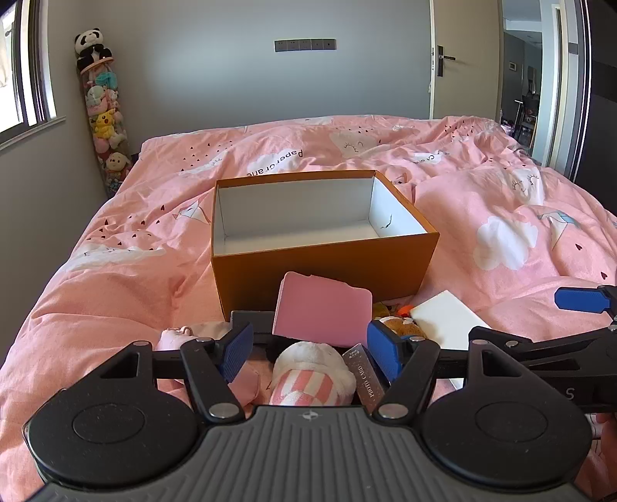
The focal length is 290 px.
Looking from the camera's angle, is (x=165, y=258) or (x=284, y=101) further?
(x=284, y=101)

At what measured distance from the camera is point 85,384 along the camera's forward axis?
0.177ft

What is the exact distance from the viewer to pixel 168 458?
0.04m

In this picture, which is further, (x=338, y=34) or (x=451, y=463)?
(x=338, y=34)

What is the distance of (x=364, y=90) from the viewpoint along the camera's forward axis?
1.47 m

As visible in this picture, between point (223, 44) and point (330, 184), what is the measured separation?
1365 millimetres

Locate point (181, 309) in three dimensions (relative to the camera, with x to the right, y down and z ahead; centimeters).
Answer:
(-18.1, 7.7, 36.8)

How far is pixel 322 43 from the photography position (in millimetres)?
1285

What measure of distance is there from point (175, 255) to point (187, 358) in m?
0.37

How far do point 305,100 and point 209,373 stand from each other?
1.65 meters

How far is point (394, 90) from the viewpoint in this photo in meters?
1.49

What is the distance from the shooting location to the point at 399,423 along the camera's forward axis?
5.5 centimetres

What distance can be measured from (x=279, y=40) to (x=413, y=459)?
1.71m

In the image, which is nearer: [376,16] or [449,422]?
[449,422]

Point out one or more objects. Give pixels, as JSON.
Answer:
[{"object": "bed", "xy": [116, 270]}]

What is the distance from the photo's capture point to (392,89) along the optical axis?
1488mm

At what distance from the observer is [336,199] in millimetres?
465

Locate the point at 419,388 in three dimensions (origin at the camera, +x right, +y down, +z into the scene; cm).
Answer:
(2.9, 3.6, 6.7)
